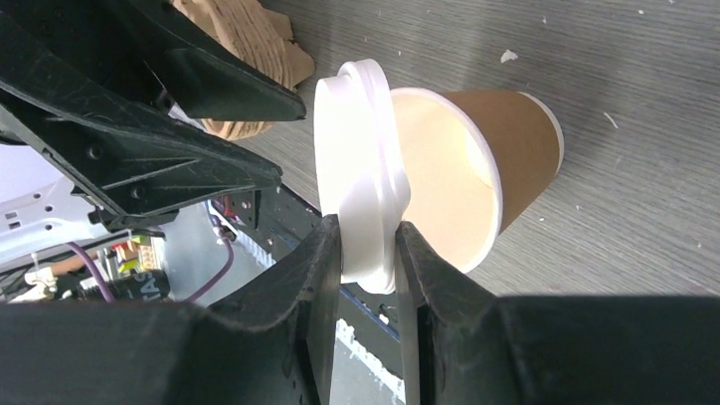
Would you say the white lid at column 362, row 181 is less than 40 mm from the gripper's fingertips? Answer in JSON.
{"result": true}
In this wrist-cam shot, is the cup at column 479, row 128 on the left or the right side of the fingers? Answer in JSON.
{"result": "right"}
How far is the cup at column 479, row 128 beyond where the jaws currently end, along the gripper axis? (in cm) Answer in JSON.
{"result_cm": 3.0}
